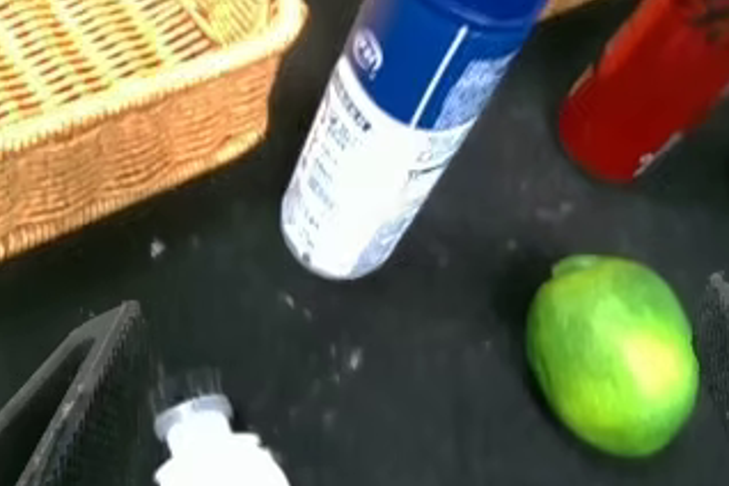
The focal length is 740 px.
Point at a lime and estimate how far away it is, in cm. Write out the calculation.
Location: (613, 358)
Edge pixels: (613, 257), (613, 452)
Apparent size = 452 − 257 = 195 px
Real size ≈ 7.7 cm
Distance from the camera = focal length × real size ÷ apparent size = 740 × 7.7 ÷ 195 = 29.2 cm
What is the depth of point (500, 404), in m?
0.314
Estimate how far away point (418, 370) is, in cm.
30.8
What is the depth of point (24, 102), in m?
0.295
